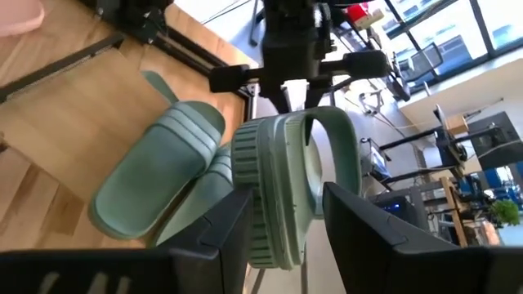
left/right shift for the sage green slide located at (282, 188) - left by 0.3 centimeters
